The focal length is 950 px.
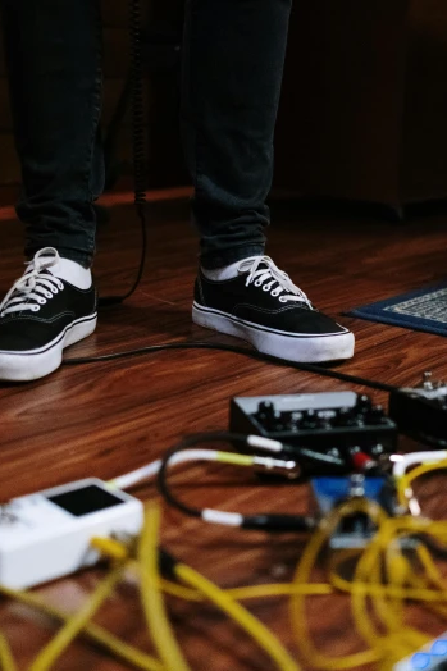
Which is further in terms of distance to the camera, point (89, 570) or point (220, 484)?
point (220, 484)

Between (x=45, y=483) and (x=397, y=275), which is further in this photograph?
(x=397, y=275)

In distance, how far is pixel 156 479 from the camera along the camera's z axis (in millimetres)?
758

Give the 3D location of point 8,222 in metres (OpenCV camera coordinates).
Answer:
(-0.45, -0.24, 2.00)

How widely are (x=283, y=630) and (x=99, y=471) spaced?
0.26 m

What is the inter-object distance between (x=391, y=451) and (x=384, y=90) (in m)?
1.56

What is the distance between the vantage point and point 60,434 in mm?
862

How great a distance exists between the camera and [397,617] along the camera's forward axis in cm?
57

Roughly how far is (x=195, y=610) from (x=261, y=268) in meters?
0.64

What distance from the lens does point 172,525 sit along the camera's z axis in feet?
2.27

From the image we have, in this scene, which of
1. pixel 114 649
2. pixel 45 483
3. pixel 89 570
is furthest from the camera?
pixel 45 483

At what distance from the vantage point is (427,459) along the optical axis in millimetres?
769

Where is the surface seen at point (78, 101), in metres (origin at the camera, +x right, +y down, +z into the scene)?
(-0.17, -0.28, 1.12)

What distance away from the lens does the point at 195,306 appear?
123 centimetres

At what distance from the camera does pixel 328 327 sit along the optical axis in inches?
43.0

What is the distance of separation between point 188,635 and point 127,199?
1.92 metres

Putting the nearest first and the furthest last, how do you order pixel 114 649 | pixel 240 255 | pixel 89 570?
pixel 114 649 → pixel 89 570 → pixel 240 255

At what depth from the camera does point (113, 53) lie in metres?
2.39

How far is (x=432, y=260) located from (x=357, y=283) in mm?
287

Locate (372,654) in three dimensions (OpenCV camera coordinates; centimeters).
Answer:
(8, 18, 54)

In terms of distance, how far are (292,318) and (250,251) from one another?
0.41ft

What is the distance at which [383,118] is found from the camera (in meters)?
2.18

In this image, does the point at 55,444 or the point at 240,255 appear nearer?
the point at 55,444
